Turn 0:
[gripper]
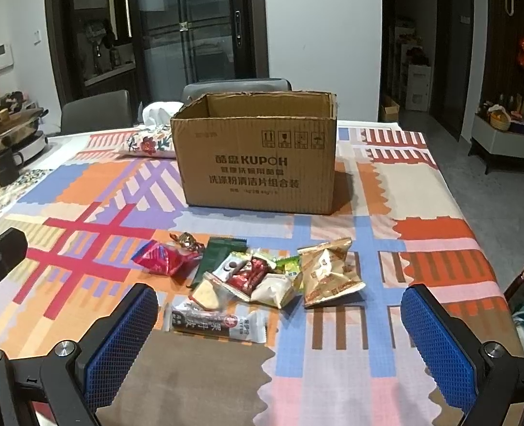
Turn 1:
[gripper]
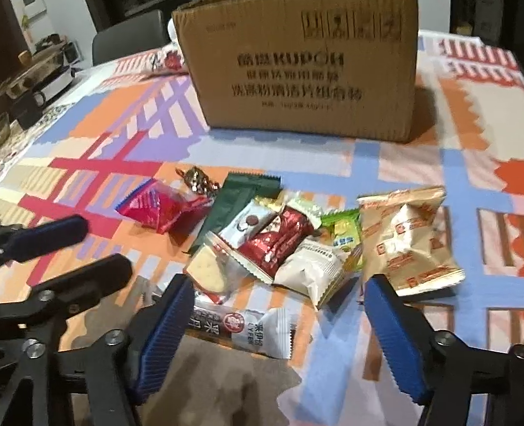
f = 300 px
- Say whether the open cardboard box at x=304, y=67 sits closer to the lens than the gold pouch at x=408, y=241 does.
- nope
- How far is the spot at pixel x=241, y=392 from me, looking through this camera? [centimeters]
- 15.9 centimeters
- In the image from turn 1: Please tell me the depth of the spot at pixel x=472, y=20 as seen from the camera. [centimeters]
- 217.3 centimeters
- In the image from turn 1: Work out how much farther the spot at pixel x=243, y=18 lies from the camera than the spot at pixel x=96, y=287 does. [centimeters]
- 10.9 centimeters
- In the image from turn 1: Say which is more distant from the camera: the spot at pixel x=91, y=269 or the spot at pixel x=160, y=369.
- the spot at pixel x=91, y=269
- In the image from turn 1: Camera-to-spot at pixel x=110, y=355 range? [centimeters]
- 6.8 centimeters
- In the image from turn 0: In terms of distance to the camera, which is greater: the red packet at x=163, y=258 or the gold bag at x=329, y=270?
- the red packet
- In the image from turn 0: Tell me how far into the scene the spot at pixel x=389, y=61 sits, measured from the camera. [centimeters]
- 331.7 centimeters
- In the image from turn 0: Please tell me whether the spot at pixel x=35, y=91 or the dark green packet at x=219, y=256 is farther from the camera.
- the spot at pixel x=35, y=91
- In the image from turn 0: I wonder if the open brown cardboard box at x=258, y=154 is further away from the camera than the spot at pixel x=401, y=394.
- yep
